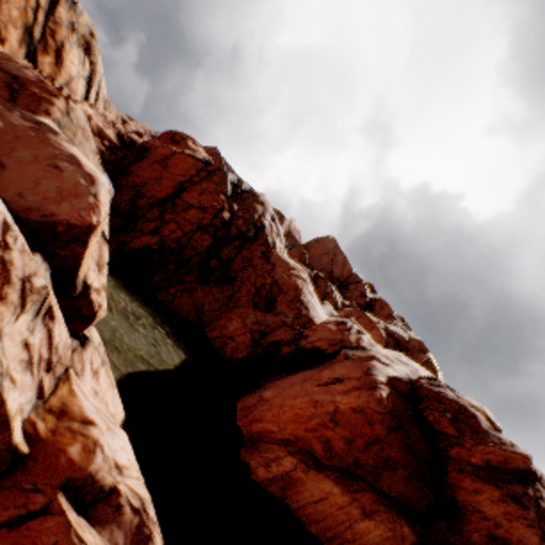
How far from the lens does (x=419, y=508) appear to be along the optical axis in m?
22.7

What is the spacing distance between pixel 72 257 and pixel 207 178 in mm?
26774

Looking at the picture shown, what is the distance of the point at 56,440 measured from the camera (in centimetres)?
1239

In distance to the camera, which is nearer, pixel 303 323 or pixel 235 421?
pixel 235 421

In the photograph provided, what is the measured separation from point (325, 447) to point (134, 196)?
881 inches

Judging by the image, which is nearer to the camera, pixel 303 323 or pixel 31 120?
pixel 31 120

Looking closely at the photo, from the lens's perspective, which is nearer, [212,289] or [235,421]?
[235,421]

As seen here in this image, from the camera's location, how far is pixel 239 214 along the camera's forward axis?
39407 millimetres

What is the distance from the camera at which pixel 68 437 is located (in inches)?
498

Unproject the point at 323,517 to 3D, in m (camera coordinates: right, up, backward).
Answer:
(1.82, -9.12, -21.00)

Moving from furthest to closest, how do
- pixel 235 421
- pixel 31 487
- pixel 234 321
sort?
pixel 234 321
pixel 235 421
pixel 31 487

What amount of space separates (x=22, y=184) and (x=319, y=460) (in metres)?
15.4

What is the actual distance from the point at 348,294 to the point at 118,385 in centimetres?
5520

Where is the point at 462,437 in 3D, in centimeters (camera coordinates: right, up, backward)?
(753, -669, -2350)

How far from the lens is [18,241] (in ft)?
37.2

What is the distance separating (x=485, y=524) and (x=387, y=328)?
41337 mm

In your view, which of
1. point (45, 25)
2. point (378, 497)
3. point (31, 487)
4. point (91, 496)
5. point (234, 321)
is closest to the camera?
point (31, 487)

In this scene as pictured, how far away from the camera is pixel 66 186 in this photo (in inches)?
548

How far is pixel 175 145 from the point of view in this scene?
43.6 m

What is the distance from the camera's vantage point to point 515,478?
23368 millimetres

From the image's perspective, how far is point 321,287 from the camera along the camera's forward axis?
68.0m

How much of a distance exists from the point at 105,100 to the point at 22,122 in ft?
203

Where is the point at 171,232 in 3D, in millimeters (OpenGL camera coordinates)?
(-6493, 2484, -35859)
